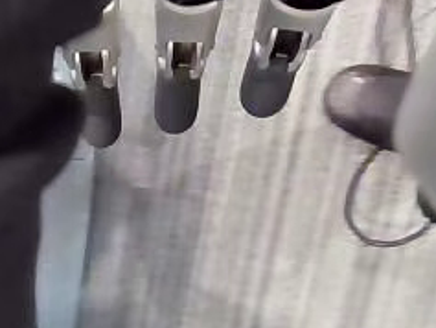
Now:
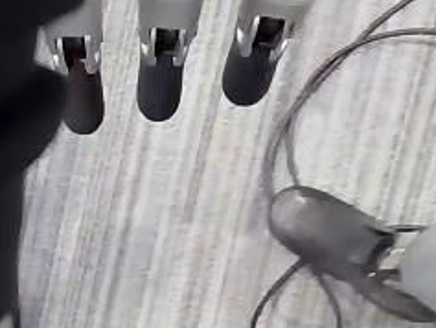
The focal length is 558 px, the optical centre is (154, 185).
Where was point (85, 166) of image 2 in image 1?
hidden
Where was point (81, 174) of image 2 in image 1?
hidden
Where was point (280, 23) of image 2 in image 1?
on the gripper
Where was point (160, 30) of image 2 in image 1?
on the gripper
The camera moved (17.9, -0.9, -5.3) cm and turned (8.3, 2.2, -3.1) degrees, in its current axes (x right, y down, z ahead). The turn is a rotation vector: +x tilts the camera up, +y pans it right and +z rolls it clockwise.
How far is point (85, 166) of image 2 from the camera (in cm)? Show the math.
In image 1: hidden, so can't triangulate
Estimated depth ≈ 65.3 cm
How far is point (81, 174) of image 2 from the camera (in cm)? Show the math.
In image 1: hidden, so can't triangulate
Estimated depth ≈ 65.3 cm
